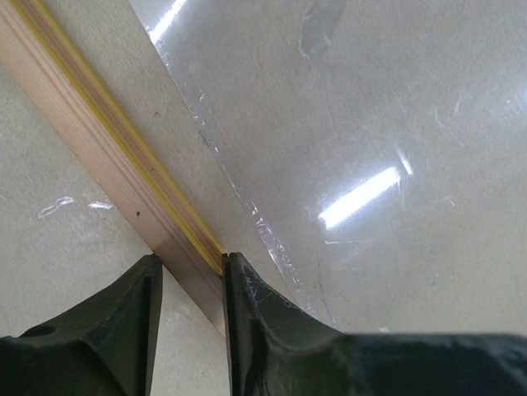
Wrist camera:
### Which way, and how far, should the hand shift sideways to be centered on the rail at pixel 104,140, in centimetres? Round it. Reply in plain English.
The off-center distance of the rail at pixel 104,140 from the gripper centerline is 3 cm left.

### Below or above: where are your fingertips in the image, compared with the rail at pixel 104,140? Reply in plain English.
In the image, the fingertips are below the rail at pixel 104,140.

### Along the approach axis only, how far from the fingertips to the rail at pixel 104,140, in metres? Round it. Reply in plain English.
Projected onto the approach axis, the distance from the fingertips to the rail at pixel 104,140 comes to 0.02 m.

